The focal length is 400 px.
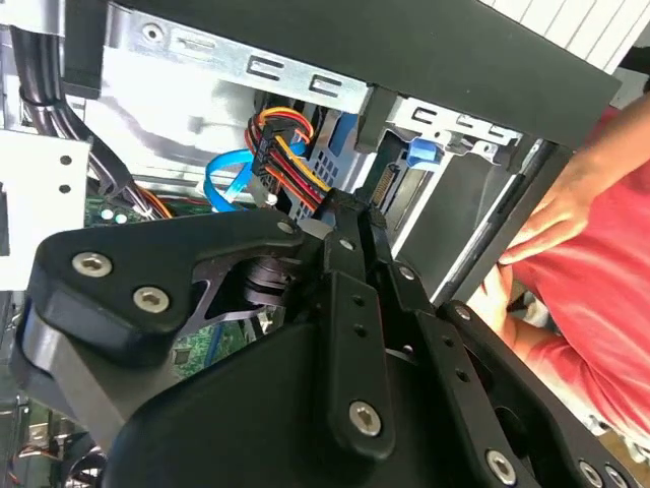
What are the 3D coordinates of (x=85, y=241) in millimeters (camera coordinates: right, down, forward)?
(-44, 0, 73)

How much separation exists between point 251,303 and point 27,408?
391mm

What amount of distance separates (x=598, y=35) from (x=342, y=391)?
503mm

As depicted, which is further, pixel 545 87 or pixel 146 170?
pixel 146 170

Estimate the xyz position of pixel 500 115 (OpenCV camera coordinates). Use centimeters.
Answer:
(7.6, -5.4, 17.1)

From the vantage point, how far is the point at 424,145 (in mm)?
189

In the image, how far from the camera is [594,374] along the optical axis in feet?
2.257

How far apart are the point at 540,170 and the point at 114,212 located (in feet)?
0.912

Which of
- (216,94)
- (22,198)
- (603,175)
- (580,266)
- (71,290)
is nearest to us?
(71,290)

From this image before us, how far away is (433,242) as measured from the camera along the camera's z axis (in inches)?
10.75

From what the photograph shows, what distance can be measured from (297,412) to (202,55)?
0.100 meters

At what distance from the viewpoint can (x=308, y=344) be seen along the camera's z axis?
0.082 m

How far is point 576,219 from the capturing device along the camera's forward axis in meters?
0.465

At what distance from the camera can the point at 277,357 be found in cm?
7.6

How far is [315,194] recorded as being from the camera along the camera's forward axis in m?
0.162

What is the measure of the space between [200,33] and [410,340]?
10.0 cm

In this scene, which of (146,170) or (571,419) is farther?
(146,170)

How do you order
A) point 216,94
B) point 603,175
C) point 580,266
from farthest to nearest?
point 580,266 → point 603,175 → point 216,94

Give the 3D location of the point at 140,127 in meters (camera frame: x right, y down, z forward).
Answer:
(-0.129, -0.081, 0.283)

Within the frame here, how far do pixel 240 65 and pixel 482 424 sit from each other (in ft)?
0.369

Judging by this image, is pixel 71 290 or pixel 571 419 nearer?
pixel 71 290

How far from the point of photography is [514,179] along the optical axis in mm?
213

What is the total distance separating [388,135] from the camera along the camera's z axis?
0.192 m
